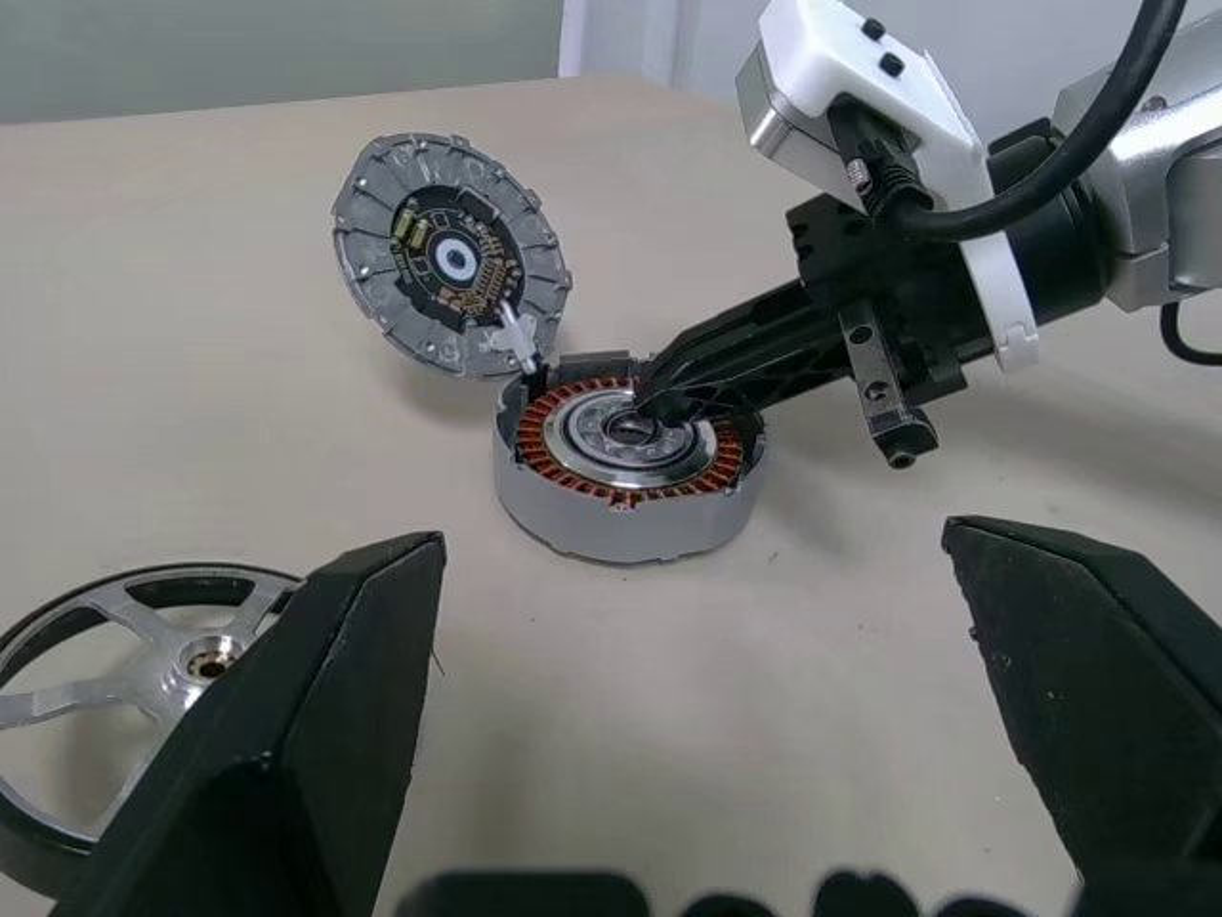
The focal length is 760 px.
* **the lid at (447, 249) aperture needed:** 8.2 cm
